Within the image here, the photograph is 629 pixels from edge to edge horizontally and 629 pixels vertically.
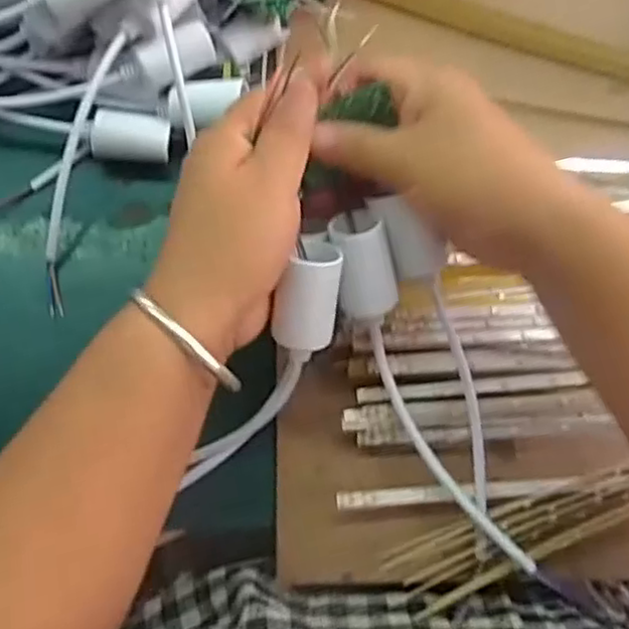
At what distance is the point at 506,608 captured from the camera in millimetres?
354

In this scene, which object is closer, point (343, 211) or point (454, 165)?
point (454, 165)

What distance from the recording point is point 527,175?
0.28 metres

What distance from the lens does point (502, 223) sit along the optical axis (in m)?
0.29

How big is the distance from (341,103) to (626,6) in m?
0.29

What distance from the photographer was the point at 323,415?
375 mm

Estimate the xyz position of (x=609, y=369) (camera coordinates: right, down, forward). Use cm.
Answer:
(12.3, 2.1, 30.3)

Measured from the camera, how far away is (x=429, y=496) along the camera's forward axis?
352 millimetres

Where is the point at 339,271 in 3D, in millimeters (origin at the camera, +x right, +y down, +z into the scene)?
(11, -21, 309)

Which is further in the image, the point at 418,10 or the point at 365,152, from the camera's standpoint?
the point at 418,10

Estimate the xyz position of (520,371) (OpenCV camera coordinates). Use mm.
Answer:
(106, 27, 370)

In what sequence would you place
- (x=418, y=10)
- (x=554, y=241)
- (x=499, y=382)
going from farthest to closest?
(x=418, y=10) → (x=499, y=382) → (x=554, y=241)

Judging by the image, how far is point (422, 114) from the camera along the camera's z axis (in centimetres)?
29.0

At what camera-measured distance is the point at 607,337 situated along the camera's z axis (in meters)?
0.30

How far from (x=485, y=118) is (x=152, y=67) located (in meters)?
0.19

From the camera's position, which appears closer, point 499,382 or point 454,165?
point 454,165

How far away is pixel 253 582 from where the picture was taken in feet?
1.17

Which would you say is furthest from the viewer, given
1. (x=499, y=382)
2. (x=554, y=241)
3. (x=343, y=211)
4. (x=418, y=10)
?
(x=418, y=10)

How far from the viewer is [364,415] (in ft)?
1.16

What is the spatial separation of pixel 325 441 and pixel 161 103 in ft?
0.70

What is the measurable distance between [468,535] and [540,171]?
0.591ft

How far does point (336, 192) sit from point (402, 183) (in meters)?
0.04

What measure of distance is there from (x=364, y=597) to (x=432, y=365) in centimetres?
11.4
